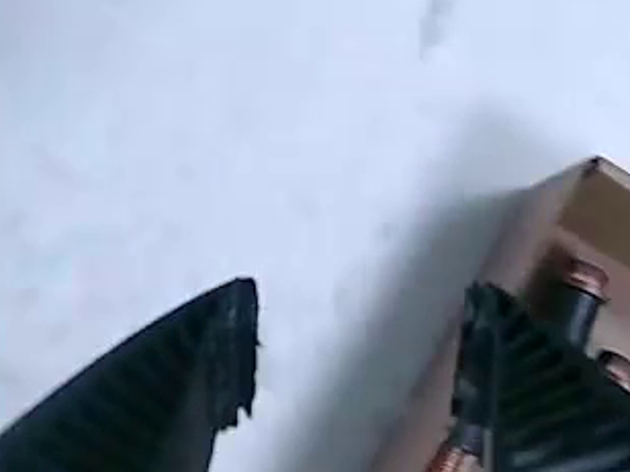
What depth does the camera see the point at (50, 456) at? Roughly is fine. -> 10 cm.
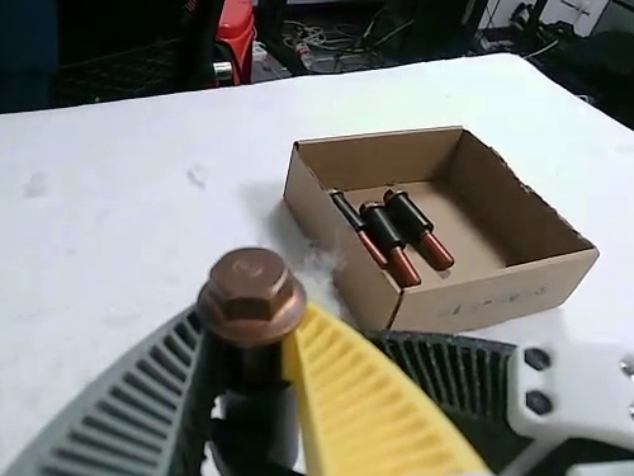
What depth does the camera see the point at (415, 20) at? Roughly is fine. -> 212 cm.
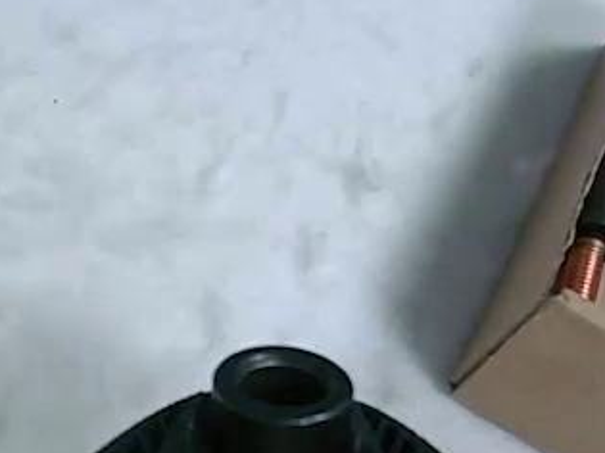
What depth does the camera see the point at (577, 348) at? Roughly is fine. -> 17 cm.
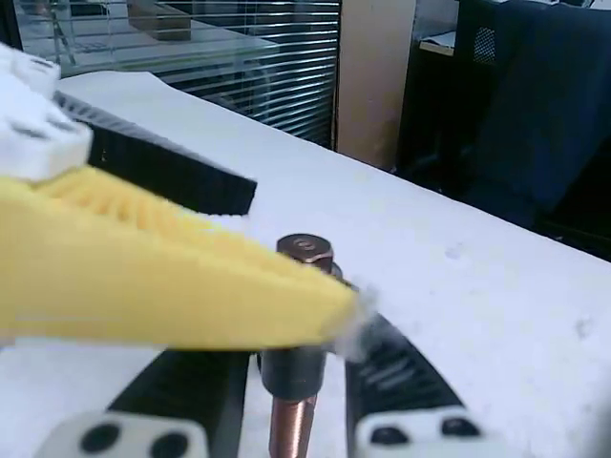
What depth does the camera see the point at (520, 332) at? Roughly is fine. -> 29 cm.
